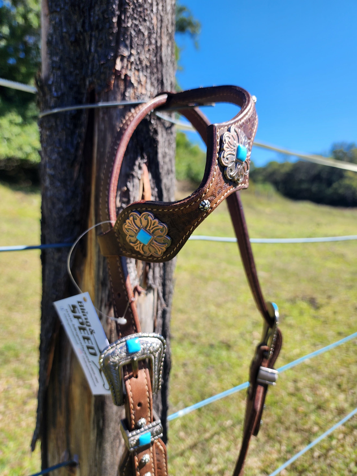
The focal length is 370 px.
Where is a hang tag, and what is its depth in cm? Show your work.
Pixel: (84, 337)
Edges: (72, 296), (103, 394)
Span in pixels = √((103 − 72)² + (394 − 296)²) = 103 px
Real span ≈ 9.4 cm
Depth = focal length × real span ÷ span in pixels = 370 × 9.4 ÷ 103 = 33.8 cm
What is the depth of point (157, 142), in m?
0.38
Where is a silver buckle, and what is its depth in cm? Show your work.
Pixel: (125, 358)
Edges: (106, 379), (164, 341)
Span in pixels = √((164 − 106)² + (379 − 341)²) = 69 px
Real span ≈ 5.4 cm
Depth = focal length × real span ÷ span in pixels = 370 × 5.4 ÷ 69 = 29.0 cm
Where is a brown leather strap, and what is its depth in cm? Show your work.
Pixel: (247, 253)
Edges: (231, 195), (269, 326)
Span in pixels = √((269 − 231)² + (326 − 195)²) = 136 px
Real span ≈ 14.6 cm
Depth = focal length × real span ÷ span in pixels = 370 × 14.6 ÷ 136 = 39.7 cm
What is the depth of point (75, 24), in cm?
33.3
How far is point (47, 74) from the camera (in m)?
0.34
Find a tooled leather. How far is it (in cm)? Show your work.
Pixel: (206, 191)
Edges: (128, 256), (251, 98)
Span in pixels = √((251 − 128)² + (256 − 98)²) = 200 px
Real span ≈ 14.7 cm
Depth = focal length × real span ÷ span in pixels = 370 × 14.7 ÷ 200 = 27.2 cm
